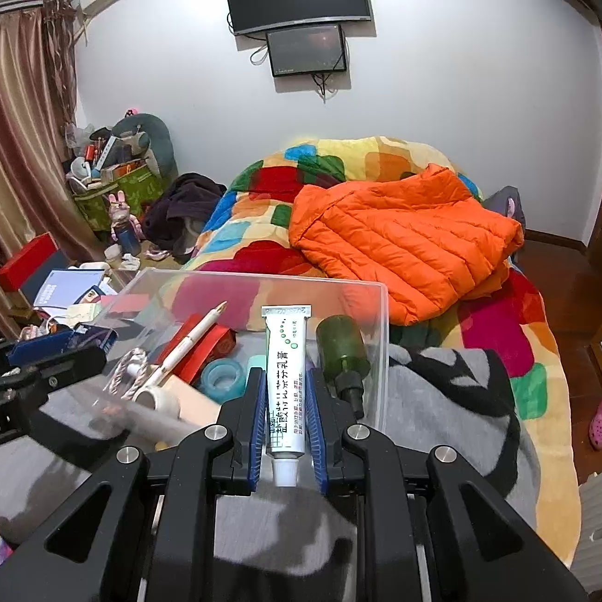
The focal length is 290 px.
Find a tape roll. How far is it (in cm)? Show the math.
Pixel: (221, 378)
Edge pixels: (211, 399), (236, 359)
Size in the image = √((236 - 211)² + (399 - 359)²) = 47 px
Real size ≈ 4.2 cm
Depth = focal length · real size / size in the image = 290 · 4.2 / 47 = 25.9 cm
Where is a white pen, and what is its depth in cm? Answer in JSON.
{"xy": [191, 343], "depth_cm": 25.9}
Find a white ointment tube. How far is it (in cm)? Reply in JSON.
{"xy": [285, 371], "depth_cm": 12.0}
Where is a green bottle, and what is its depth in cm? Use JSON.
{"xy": [343, 348], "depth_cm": 22.7}
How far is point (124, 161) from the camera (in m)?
1.461
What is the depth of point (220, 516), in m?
0.161
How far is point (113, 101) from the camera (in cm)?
136.7
